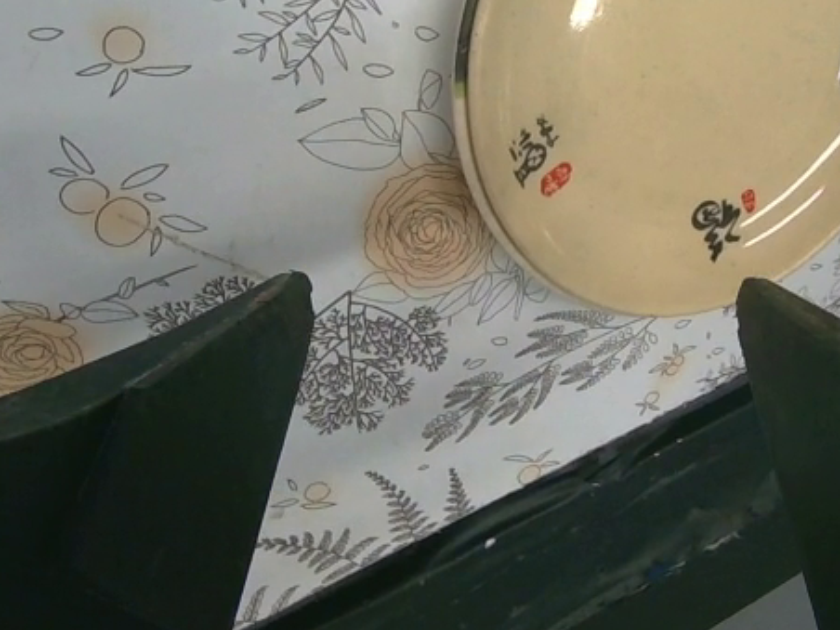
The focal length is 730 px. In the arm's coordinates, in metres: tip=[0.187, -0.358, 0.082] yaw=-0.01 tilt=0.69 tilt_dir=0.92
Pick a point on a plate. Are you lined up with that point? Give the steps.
Plate: at (699, 25)
Going straight down, the gripper lands at: (424, 204)
Error right in the picture ≈ 0.078 m
Error up in the picture ≈ 0.047 m
Picture right, in the arm's axes = (cos(yaw), sin(yaw)) = (cos(-0.01), sin(-0.01)) = (1.000, -0.010)
Picture up, in the arm's axes = (-sin(yaw), cos(yaw)) = (0.010, 1.000)
Move = error right × picture right + error up × picture up = 0.078 × (1.000, -0.010) + 0.047 × (0.010, 1.000) = (0.078, 0.046) m
New position = tip + move = (0.187, -0.358) + (0.078, 0.046) = (0.265, -0.312) m
Length of the move = √(0.078² + 0.046²) = 0.091 m
Lined up (within 0.02 m)? 0.091 ≥ 0.02, so no
